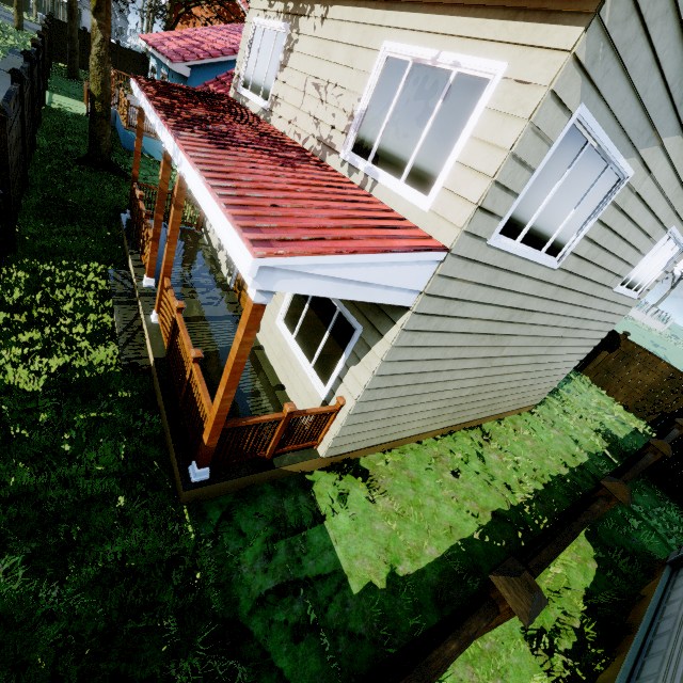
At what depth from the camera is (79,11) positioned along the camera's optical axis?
43312mm

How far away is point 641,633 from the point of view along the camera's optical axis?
498 cm

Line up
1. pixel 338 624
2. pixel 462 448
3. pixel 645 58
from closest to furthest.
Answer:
1. pixel 645 58
2. pixel 338 624
3. pixel 462 448

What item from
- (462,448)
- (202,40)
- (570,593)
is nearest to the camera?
(570,593)

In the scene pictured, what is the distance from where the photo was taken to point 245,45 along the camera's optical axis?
24.9 ft

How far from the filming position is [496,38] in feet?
10.3

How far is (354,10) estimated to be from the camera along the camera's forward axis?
186 inches

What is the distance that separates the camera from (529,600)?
2326mm

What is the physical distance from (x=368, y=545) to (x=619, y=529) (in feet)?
21.3

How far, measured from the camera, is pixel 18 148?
7.39m

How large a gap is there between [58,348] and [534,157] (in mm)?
6688

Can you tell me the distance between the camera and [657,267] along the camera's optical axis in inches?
299

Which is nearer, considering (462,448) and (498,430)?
(462,448)

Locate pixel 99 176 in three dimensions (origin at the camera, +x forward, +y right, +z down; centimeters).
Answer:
(1092, -773, -527)

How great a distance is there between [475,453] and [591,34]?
7002 millimetres

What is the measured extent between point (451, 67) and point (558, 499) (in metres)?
8.28

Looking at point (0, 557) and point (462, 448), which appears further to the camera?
point (462, 448)

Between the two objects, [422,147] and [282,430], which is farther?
[282,430]

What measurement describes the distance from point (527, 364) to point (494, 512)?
3.09 meters

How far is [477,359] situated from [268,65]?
23.0ft

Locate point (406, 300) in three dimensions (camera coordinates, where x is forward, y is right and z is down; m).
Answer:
(3.77, 0.71, -0.45)

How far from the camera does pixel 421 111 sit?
3898mm

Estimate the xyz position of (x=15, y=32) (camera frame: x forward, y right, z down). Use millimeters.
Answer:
(24641, -23524, -22292)
